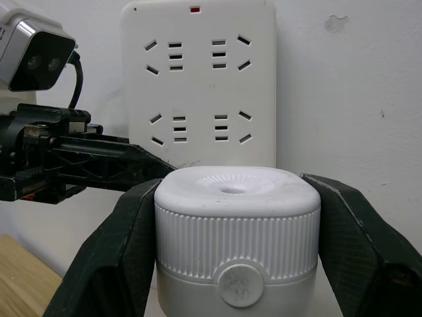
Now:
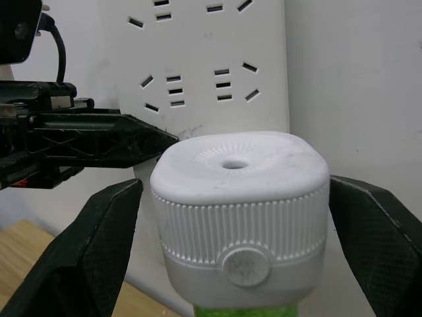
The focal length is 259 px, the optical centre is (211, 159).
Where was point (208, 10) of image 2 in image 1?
[213, 66]
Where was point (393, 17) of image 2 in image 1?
[364, 91]
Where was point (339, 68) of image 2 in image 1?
[321, 126]
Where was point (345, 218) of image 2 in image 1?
on the gripper
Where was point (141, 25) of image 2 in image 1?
[156, 72]
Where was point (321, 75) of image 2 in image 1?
[305, 131]
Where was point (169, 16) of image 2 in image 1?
[181, 67]
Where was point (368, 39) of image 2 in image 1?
[345, 106]
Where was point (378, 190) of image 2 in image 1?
on the gripper
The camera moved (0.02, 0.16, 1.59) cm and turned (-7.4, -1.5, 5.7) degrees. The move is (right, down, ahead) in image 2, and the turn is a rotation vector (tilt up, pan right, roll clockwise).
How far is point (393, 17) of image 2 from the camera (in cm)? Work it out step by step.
In image 1: (364, 91)
Lens distortion: too large to triangulate
Estimated depth: about 11.4 cm
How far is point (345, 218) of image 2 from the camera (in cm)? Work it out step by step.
In image 1: it moves with the camera, so can't triangulate
Estimated depth: about 8.1 cm
